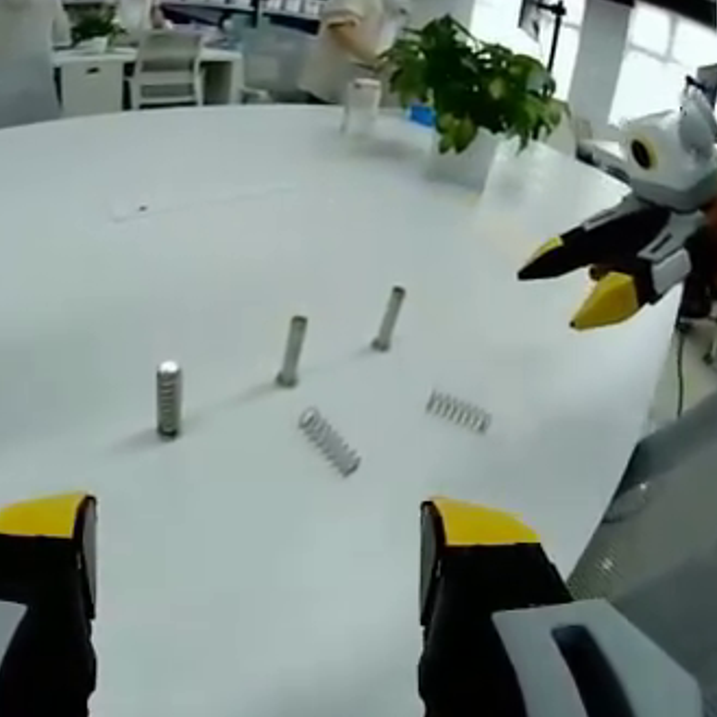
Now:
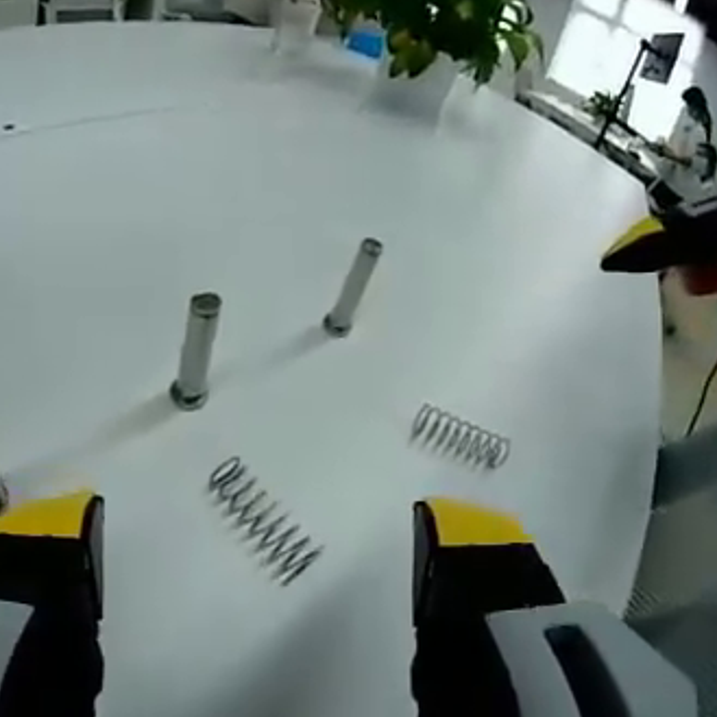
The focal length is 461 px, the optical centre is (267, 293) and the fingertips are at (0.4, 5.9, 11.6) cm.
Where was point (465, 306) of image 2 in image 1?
[481, 332]
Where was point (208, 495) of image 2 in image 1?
[297, 431]
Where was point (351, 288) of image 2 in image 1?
[388, 321]
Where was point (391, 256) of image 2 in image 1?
[428, 299]
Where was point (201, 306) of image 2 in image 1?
[297, 324]
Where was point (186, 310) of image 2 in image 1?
[287, 328]
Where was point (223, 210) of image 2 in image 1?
[309, 271]
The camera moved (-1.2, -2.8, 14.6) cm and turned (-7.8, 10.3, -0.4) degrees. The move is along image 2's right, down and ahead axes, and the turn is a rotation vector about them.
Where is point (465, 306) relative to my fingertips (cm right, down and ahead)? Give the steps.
Same point in image 1: (481, 332)
Lens distortion: too large to triangulate
Depth by eye: about 31.5 cm
Right of the camera: about 14.4 cm
Down from the camera: about 0.9 cm
From the fingertips = (right, down, depth) - fingertips = (14.4, 0.9, 31.5) - (0.4, 5.9, 11.6) = (14.0, -5.0, 19.9) cm
Is that point where the fingertips would close? no
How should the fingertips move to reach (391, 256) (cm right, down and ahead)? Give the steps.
Same point in image 1: (428, 299)
Lens distortion: too large to triangulate
Depth by eye: about 34.1 cm
Right of the camera: about 9.4 cm
Down from the camera: about -2.9 cm
From the fingertips = (right, down, depth) - fingertips = (9.4, -2.9, 34.1) - (0.4, 5.9, 11.6) = (9.0, -8.8, 22.5) cm
Is that point where the fingertips would close? no
